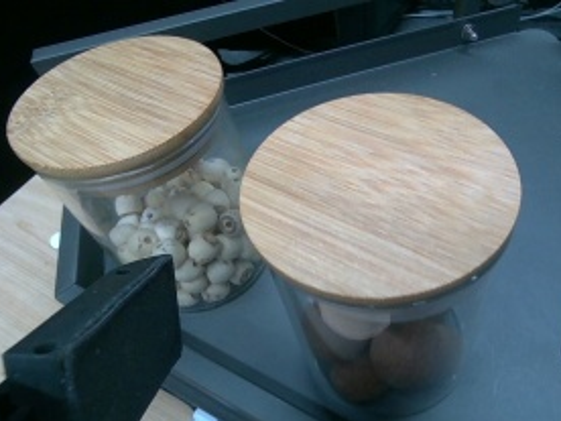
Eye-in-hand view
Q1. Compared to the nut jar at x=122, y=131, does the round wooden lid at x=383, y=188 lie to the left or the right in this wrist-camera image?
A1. right

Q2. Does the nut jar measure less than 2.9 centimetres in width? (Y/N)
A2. N

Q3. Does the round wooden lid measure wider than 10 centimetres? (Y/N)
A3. N

